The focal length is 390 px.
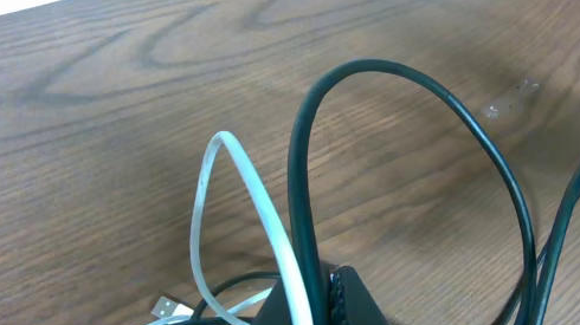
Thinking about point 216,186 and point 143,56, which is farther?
point 143,56

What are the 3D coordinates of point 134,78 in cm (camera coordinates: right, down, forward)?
(-13.4, -7.3, 34.4)

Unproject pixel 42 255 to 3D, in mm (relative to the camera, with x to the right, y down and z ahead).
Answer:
(-164, 62, 269)

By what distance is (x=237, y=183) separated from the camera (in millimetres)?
304

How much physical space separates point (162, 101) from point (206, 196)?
9.8cm

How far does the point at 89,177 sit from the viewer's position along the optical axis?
298 mm

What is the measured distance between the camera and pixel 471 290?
10.83 inches

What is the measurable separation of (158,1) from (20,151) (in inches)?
7.44

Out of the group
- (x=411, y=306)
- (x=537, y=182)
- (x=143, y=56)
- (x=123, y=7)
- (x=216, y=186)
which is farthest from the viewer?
(x=123, y=7)

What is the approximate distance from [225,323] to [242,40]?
0.829ft

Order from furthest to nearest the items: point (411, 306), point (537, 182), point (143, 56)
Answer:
1. point (143, 56)
2. point (537, 182)
3. point (411, 306)

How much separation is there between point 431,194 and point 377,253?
7.2 centimetres

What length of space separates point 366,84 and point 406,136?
2.55 inches

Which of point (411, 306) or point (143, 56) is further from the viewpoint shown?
point (143, 56)

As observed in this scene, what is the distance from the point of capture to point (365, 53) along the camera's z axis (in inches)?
14.90

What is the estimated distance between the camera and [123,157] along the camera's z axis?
0.307m

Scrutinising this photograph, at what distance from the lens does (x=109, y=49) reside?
1.171 ft

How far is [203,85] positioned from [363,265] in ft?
0.671

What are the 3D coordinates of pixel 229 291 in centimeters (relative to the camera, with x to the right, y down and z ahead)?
(-4.1, 8.7, 26.5)

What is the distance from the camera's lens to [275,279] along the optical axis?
27.2 cm

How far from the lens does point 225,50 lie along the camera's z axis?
1.203 feet

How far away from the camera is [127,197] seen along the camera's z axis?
0.959 ft

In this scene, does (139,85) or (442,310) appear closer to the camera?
(442,310)
